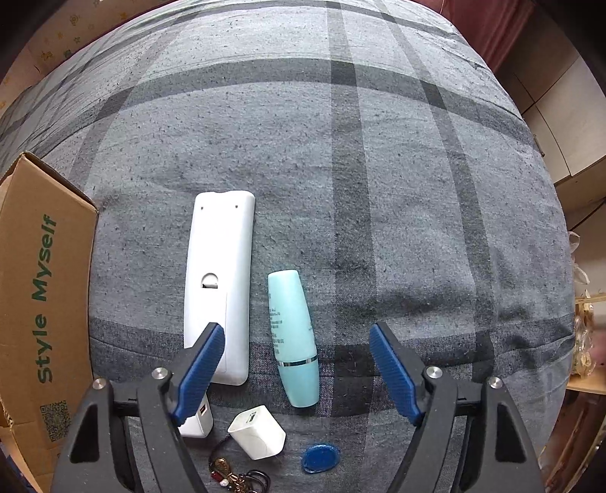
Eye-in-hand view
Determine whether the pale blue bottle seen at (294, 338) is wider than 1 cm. yes
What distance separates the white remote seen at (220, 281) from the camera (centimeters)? From the lens, the white remote seen at (220, 281) is about 14.1 cm away.
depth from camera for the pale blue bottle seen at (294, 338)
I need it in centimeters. The pale blue bottle seen at (294, 338) lies at roughly 13.0 cm from the camera.
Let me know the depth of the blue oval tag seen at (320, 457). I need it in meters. The distance from the camera to the blue oval tag seen at (320, 457) is 0.125 m.
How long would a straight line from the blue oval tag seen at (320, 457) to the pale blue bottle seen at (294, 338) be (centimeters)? The blue oval tag seen at (320, 457) and the pale blue bottle seen at (294, 338) sit about 9.8 cm from each other.
